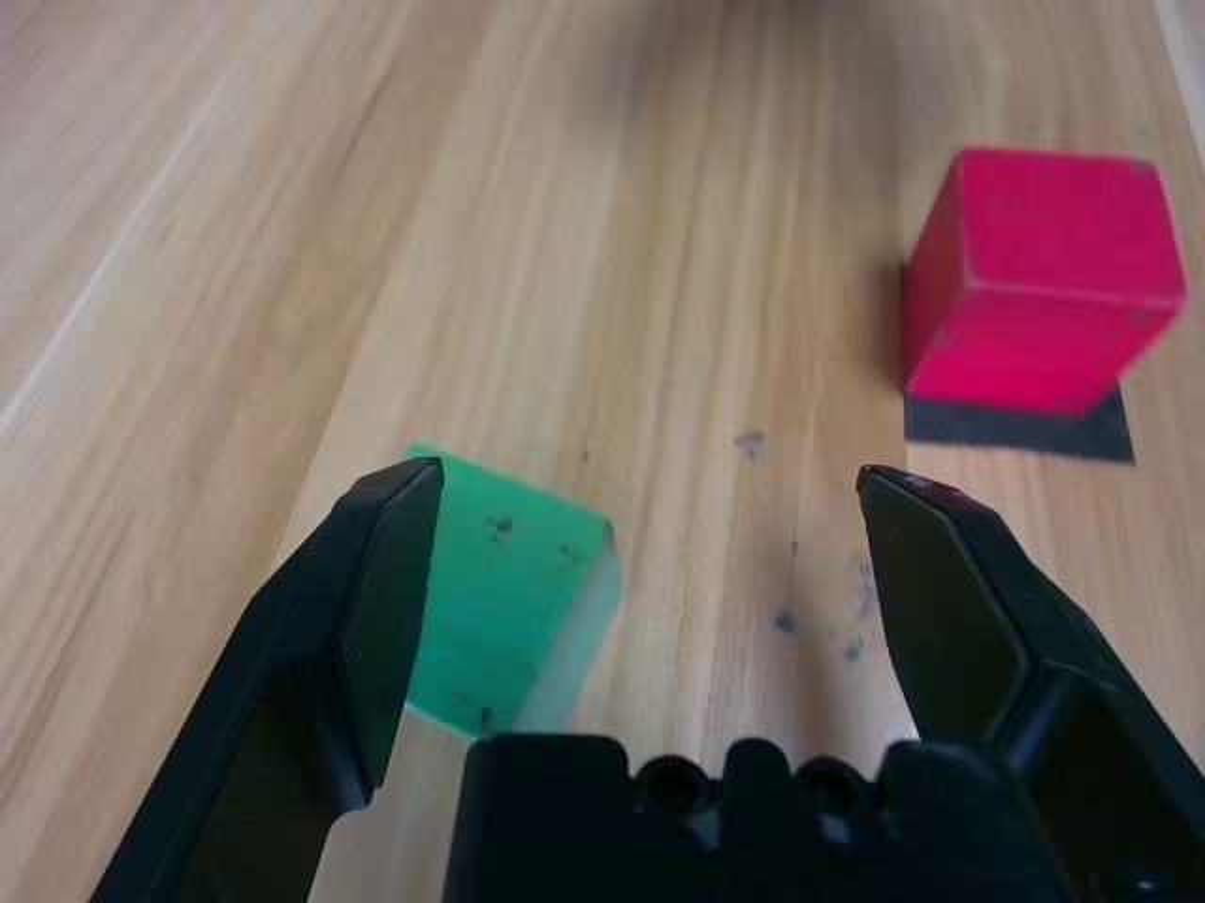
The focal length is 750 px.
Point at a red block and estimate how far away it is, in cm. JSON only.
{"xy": [1044, 277], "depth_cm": 13.8}
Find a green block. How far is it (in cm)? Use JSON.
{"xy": [524, 565], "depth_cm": 11.8}
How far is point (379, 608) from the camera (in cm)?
8.8
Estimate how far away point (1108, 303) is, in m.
0.136
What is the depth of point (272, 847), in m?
0.069
